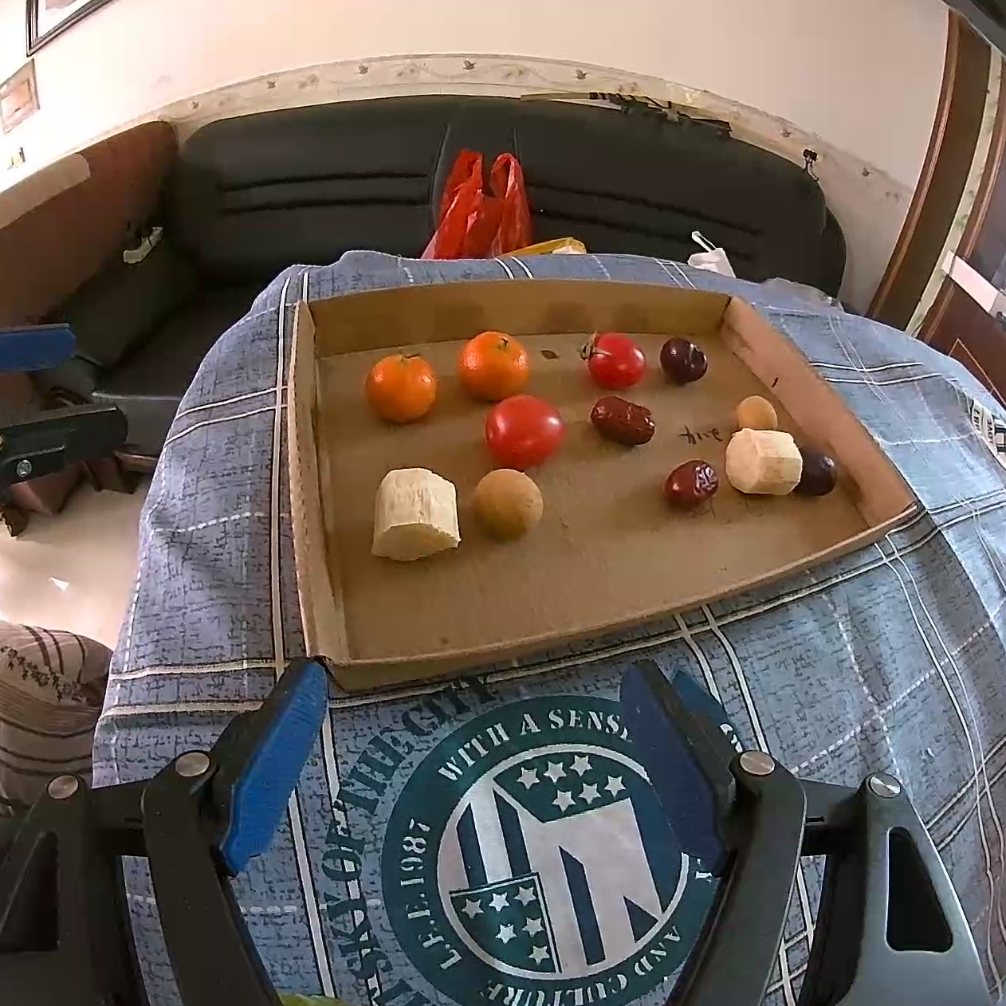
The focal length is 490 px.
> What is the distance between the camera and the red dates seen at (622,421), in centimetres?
Looks like 22.3cm.
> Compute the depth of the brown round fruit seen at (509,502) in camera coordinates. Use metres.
0.185m or so.
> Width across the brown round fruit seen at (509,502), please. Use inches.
Just about 1.0in.
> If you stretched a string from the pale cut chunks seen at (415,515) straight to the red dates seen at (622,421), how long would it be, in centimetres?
Around 11.8cm, point to point.
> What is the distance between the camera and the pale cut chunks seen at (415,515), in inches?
Somewhere near 6.6in.
